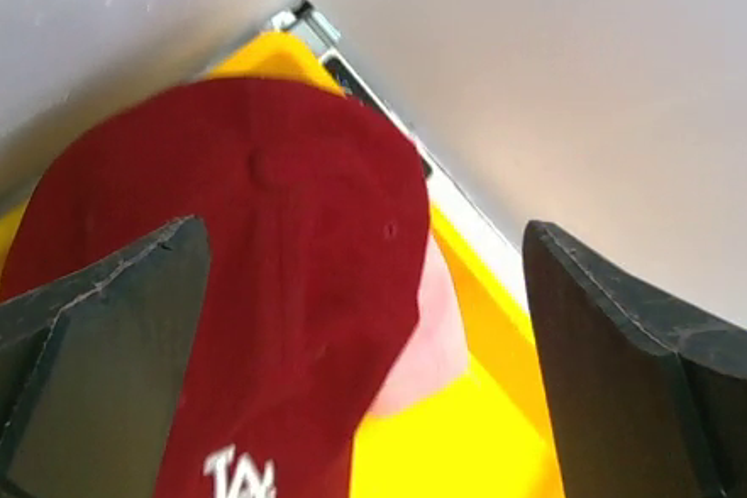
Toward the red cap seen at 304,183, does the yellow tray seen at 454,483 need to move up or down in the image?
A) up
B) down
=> A)
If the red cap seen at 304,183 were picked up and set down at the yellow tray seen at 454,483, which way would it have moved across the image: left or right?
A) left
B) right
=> B)
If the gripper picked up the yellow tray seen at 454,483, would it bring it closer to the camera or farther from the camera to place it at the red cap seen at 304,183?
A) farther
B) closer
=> B)
